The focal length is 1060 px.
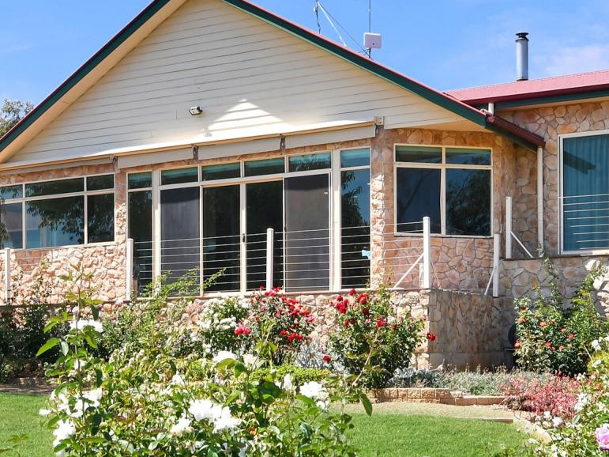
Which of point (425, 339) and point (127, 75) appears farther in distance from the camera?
point (127, 75)

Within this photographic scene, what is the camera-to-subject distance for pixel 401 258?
56.9 ft

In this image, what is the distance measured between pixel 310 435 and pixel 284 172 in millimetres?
14709

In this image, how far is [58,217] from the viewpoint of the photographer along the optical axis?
21.1 meters

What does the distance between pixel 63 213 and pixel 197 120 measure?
3743 millimetres

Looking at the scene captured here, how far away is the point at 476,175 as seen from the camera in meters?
18.1

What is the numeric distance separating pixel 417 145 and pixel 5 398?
7.89 m

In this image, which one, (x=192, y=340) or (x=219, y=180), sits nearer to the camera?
(x=192, y=340)

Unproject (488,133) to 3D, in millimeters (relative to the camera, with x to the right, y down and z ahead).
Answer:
(3034, -1578, 17988)

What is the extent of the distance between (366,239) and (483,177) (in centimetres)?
222

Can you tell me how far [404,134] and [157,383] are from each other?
1335cm

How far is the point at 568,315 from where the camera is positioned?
16719 mm

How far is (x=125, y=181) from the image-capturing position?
20.2 metres

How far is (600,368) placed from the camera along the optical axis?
28.2 feet

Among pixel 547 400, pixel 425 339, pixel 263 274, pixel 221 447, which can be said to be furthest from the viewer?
pixel 263 274

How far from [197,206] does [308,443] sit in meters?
15.5

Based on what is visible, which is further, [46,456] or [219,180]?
[219,180]

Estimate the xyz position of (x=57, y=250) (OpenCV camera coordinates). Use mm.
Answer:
(-4786, 419, 20198)

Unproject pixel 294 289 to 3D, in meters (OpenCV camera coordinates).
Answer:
(-0.19, 1.06, 18.38)

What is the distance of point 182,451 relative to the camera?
3941 millimetres

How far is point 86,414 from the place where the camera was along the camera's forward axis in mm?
4237

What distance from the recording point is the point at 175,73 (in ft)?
64.1

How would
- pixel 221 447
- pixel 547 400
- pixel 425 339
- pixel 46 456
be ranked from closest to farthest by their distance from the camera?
pixel 221 447
pixel 46 456
pixel 547 400
pixel 425 339
